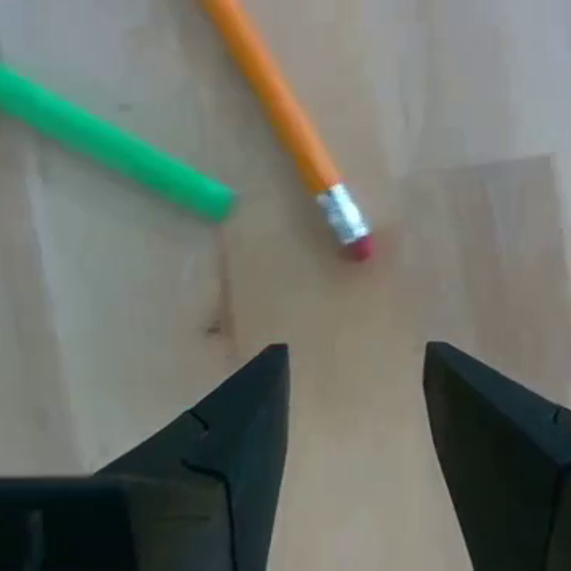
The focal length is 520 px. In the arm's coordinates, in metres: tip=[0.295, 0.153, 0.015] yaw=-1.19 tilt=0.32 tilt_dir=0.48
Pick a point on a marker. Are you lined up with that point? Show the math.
Marker: pixel (22, 99)
Spot straight below the gripper: (363, 352)
Gap right in the image ~ -0.083 m
Gap up in the image ~ 0.064 m
Image right, in the arm's axes = (cos(yaw), sin(yaw)) = (cos(-1.19), sin(-1.19)) = (0.372, -0.928)
Image up, in the arm's axes = (-sin(yaw), cos(yaw)) = (0.928, 0.372)
Move = gap right * image right + gap up * image up = -0.083 * (0.372, -0.928) + 0.064 * (0.928, 0.372) = (0.029, 0.101) m
Target = tip + move = (0.295, 0.153) + (0.029, 0.101) = (0.324, 0.254) m
Length of the move = sqrt(0.029**2 + 0.101**2) = 0.105 m
Lined up (within 0.02 m)? 0.105 >= 0.02, so no
